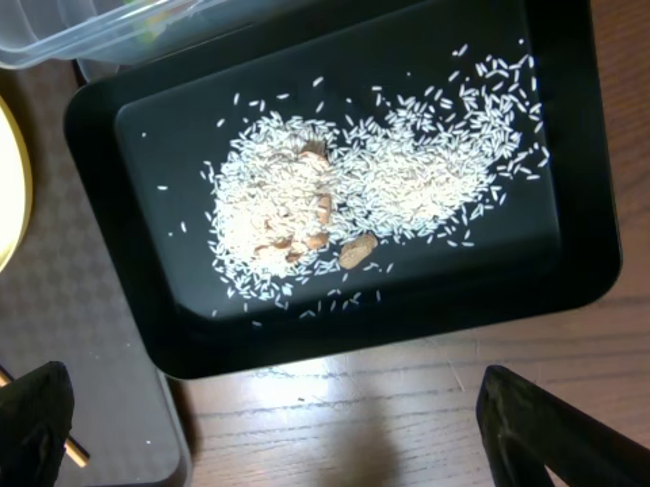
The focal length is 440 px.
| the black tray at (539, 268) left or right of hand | right |
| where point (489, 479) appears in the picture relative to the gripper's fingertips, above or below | below |
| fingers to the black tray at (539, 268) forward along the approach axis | 163 mm |
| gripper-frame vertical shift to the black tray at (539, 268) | down: 53 mm |
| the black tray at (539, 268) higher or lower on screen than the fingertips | higher |
